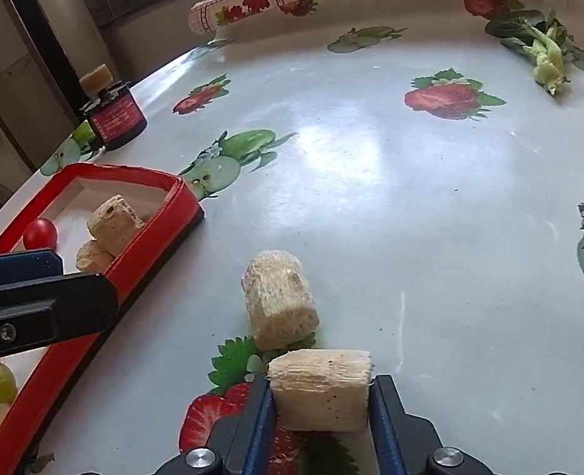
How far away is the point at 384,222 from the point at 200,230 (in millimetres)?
109

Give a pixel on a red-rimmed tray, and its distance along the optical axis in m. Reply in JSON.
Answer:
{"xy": [180, 205], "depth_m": 0.211}

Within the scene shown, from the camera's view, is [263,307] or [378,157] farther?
[378,157]

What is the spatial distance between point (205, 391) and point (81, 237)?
0.188 metres

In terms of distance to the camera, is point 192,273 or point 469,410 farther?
point 192,273

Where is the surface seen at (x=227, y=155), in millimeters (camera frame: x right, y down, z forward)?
(-48, -62, 282)

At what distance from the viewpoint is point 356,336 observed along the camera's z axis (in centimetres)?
14.7

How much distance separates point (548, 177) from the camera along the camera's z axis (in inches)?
6.87

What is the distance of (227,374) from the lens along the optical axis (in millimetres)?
153

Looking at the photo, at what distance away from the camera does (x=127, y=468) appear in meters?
0.133

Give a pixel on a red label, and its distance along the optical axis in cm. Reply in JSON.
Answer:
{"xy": [113, 115], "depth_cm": 36.5}

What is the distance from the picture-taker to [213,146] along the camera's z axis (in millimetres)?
301

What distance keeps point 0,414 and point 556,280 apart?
12.44 inches

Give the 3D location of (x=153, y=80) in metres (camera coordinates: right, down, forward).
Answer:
(-0.198, -0.226, 0.492)

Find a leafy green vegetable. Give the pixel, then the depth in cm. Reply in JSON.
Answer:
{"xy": [545, 49], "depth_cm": 24.5}

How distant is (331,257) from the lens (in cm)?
18.0

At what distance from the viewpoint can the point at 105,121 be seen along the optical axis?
1.198ft

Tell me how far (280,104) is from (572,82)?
252 mm

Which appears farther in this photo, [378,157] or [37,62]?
[37,62]

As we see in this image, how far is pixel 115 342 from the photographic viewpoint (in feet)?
0.610
